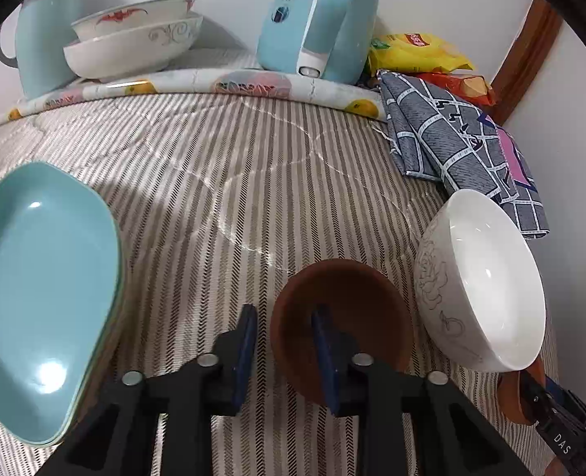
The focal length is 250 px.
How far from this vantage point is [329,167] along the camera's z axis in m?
0.20

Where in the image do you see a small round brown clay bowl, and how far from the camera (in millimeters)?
(350, 312), 131 millimeters

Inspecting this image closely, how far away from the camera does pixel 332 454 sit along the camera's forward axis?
0.313 feet

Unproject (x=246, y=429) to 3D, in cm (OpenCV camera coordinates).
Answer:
(-2.2, 9.4, 9.6)

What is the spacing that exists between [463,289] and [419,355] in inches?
2.66

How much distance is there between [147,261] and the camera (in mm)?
130

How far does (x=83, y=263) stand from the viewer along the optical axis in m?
0.10

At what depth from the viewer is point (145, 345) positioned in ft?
0.35

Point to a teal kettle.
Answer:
(321,16)

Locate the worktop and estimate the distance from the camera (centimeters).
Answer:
[226,168], 17.9 centimeters

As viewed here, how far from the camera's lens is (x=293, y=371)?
94mm

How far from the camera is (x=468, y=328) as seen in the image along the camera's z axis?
91 millimetres

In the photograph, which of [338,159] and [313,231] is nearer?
[313,231]

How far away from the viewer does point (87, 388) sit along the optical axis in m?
0.06

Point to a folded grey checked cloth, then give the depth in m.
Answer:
(452,148), 0.175 m

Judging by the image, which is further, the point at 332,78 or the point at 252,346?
the point at 332,78

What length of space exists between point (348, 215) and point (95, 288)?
16.9 centimetres

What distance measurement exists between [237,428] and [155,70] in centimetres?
35.8

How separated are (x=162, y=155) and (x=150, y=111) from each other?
7.8cm

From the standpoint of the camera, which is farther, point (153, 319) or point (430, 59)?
point (430, 59)

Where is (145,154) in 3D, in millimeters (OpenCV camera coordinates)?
(-118, -69, 171)
